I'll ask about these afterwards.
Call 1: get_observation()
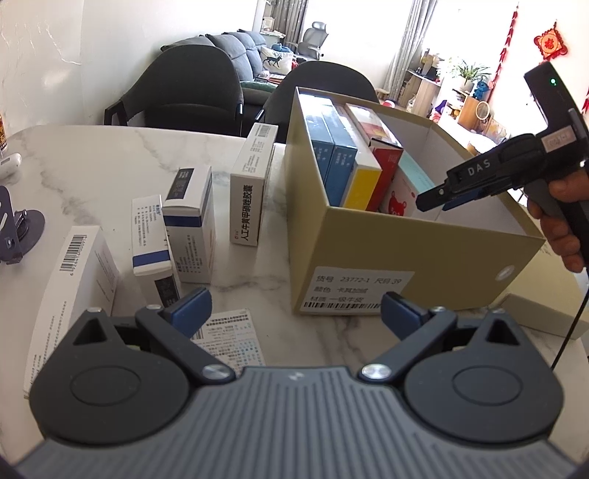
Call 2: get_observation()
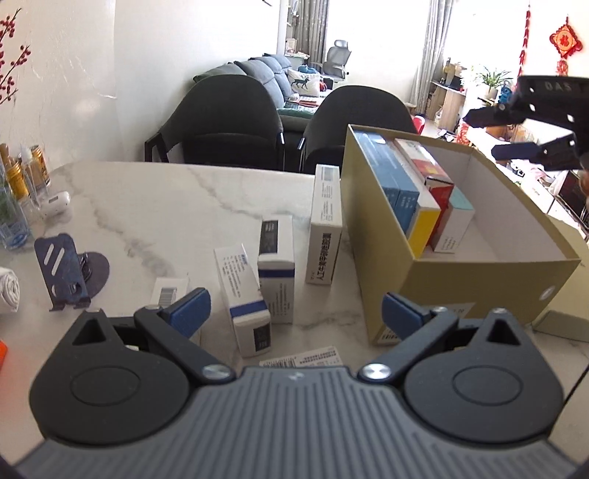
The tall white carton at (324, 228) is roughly 3 centimeters across.
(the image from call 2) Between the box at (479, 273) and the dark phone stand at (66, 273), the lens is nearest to the box.
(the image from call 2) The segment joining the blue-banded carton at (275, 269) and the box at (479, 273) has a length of 15 centimeters.
